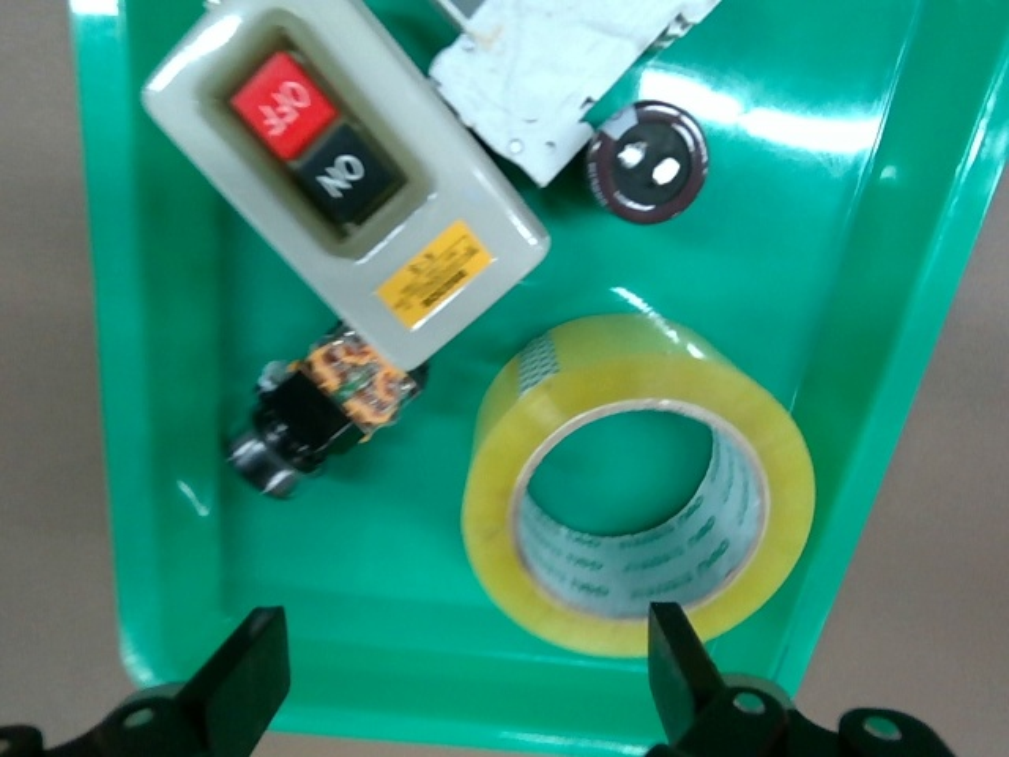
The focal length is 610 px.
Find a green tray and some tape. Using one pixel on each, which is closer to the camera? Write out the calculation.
Green tray: at (853, 119), depth ≈ 19.8 cm
Tape: at (569, 584), depth ≈ 21.8 cm
Depths: 19.8 < 21.8
Closer: green tray
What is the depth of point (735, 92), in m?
0.195
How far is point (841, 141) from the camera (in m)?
0.200
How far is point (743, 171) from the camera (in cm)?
20.3
